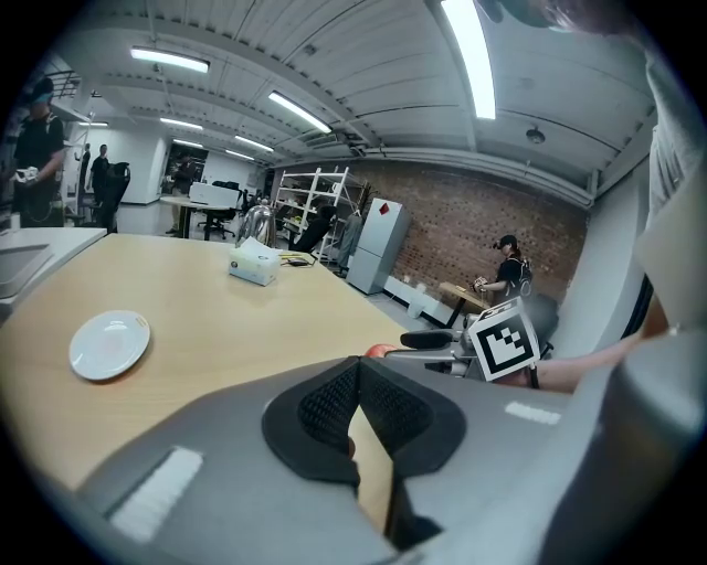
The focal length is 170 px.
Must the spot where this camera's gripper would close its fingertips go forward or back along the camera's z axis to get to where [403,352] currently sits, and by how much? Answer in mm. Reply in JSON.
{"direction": "forward", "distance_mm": 102}

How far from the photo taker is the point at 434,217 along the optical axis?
2551 millimetres

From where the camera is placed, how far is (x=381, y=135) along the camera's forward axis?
2639 mm

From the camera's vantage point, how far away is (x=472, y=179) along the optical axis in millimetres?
2143

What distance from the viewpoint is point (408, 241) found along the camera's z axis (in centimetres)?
283.9

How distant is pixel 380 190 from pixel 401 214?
1084mm

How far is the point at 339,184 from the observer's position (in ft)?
9.707

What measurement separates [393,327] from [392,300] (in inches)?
99.94

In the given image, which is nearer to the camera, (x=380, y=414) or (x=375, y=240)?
(x=380, y=414)

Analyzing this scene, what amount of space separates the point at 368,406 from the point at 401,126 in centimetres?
345.0

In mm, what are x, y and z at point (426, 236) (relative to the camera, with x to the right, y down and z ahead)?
(1177, -693, 2649)

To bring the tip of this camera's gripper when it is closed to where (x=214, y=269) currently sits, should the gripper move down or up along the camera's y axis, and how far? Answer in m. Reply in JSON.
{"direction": "up", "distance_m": 0.078}

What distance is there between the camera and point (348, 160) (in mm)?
3501

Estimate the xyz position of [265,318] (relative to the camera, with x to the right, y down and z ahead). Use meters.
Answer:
(-0.198, 0.089, 0.333)

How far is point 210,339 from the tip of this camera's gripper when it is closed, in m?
0.283

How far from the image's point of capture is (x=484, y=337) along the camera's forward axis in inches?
5.80

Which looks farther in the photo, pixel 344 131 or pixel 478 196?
pixel 344 131

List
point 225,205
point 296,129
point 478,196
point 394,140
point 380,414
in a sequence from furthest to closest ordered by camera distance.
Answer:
point 296,129 → point 394,140 → point 478,196 → point 225,205 → point 380,414

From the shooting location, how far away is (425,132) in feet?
6.998

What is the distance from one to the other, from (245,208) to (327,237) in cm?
345.0

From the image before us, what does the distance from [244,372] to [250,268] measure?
0.313 meters

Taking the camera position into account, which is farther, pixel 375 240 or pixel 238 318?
pixel 375 240

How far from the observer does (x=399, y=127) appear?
7.321 feet

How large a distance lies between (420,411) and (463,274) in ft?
9.217

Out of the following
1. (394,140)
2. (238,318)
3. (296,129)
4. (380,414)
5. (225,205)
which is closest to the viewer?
(380,414)

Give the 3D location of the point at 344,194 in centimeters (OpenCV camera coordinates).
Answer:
(-26.0, -170.7, 321.5)

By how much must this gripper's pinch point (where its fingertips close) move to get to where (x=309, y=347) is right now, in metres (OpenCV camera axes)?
(-0.100, 0.083, 0.198)
